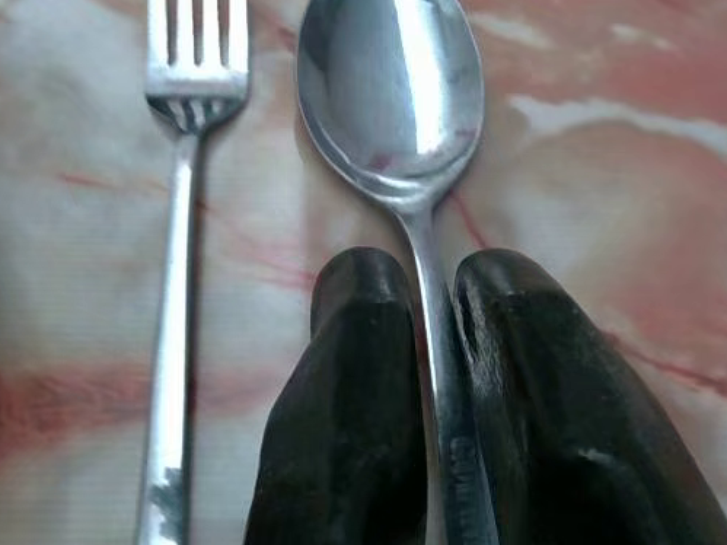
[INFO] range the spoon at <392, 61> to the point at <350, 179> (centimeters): 3.1
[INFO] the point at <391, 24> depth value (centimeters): 13.5
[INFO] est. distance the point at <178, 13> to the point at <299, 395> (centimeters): 11.1
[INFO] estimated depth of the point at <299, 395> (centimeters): 7.2
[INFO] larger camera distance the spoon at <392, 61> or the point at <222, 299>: spoon at <392, 61>
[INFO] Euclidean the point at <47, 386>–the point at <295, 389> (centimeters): 5.3
